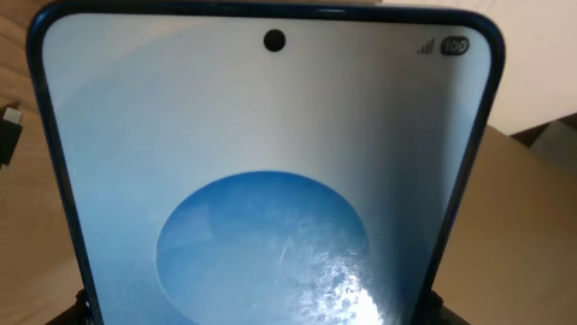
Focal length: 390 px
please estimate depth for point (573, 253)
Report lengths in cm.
Around 88.0 centimetres

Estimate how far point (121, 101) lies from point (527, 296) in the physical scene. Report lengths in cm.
Around 104.9 centimetres

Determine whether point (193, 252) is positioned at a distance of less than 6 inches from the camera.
Yes

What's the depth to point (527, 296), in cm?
Around 89.3 centimetres

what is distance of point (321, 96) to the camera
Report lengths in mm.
Around 67 millimetres

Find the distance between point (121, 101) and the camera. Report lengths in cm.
Around 6.4 centimetres

